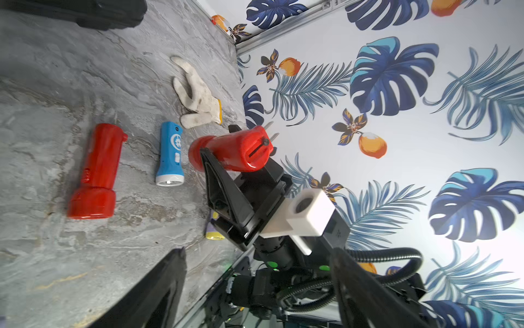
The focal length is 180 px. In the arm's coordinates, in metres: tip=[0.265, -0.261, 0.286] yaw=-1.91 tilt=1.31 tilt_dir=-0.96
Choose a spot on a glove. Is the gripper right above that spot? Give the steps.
Glove: pixel (202, 104)
Where the gripper would land: (29, 252)
Gap right in the picture ≈ 0.181 m
Gap up in the picture ≈ 0.314 m
Picture right, in the arm's axes = (cos(yaw), sin(yaw)) = (cos(-1.91), sin(-1.91)) = (-0.333, -0.943)
Picture up, in the arm's axes = (-sin(yaw), cos(yaw)) = (0.943, -0.333)
Move = gap right × picture right + gap up × picture up = 0.181 × (-0.333, -0.943) + 0.314 × (0.943, -0.333) = (0.236, -0.275) m
New position = tip + move = (0.265, -0.261) + (0.236, -0.275) = (0.501, -0.536) m
Distance to move = √(0.236² + (-0.275)²) = 0.362 m
Lined up (within 0.02 m)? 0.362 ≥ 0.02, so no
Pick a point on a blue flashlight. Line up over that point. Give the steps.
Blue flashlight: pixel (170, 174)
Where the gripper would land: (29, 252)
Gap right in the picture ≈ 0.118 m
Gap up in the picture ≈ 0.115 m
Picture right, in the arm's axes = (cos(yaw), sin(yaw)) = (cos(-1.91), sin(-1.91)) = (-0.333, -0.943)
Picture up, in the arm's axes = (-sin(yaw), cos(yaw)) = (0.943, -0.333)
Move = gap right × picture right + gap up × picture up = 0.118 × (-0.333, -0.943) + 0.115 × (0.943, -0.333) = (0.069, -0.150) m
New position = tip + move = (0.265, -0.261) + (0.069, -0.150) = (0.334, -0.411) m
Distance to move = √(0.069² + (-0.150)²) = 0.165 m
Lined up already (within 0.02 m)? 0.165 ≥ 0.02, so no
